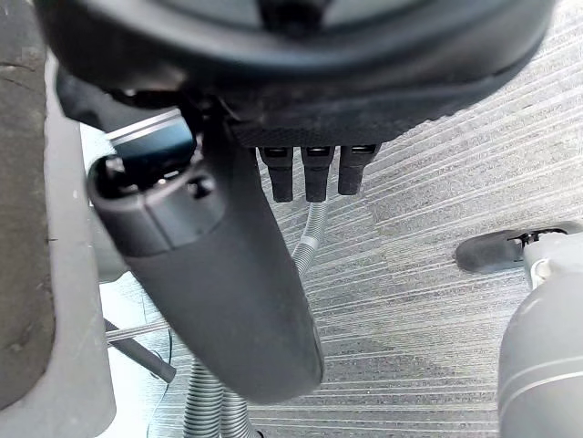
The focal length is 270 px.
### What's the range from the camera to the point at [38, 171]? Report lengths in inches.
Close to 7.0in.

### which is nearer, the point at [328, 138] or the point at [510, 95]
Closer: the point at [328, 138]

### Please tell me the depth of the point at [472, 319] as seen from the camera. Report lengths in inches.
The camera is 21.8in from the point at [472, 319].

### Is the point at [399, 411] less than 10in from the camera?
No.

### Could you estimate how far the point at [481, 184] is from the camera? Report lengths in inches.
It's about 21.6in away.

